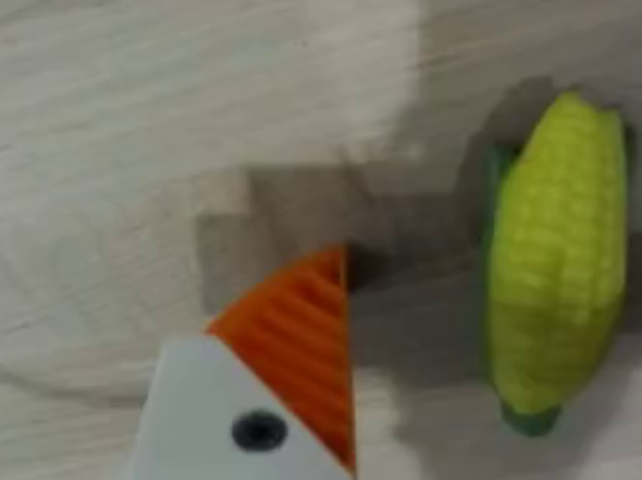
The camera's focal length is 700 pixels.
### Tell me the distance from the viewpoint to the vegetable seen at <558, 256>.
About 17 cm.

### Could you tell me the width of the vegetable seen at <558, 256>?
About 3 cm.

